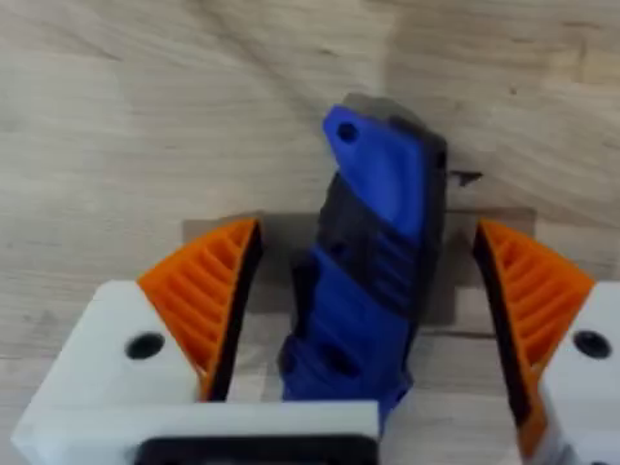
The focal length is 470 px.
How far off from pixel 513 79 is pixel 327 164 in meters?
0.080

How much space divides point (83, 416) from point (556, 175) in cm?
18.2

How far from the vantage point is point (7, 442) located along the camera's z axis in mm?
255

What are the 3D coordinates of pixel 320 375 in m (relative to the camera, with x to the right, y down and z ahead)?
(0.005, 0.060, 0.198)

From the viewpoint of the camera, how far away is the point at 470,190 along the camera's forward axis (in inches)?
7.52

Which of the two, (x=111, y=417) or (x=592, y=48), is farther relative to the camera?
(x=592, y=48)

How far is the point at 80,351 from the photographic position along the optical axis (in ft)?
0.474

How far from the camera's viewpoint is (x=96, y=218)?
0.686ft

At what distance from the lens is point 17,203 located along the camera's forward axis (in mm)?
209

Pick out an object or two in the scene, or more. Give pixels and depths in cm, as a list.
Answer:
- screwdriver (371, 258): 16.5 cm

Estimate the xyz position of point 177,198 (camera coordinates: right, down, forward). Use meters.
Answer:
(-0.054, -0.014, 0.203)

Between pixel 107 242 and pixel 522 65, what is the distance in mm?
185

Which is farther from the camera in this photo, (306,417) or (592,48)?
(592,48)

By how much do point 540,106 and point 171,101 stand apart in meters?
0.144

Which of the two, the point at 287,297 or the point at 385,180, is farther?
the point at 287,297

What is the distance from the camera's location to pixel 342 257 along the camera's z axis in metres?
0.168

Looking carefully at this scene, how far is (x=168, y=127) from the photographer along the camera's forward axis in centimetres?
19.3

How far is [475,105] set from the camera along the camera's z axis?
0.179m
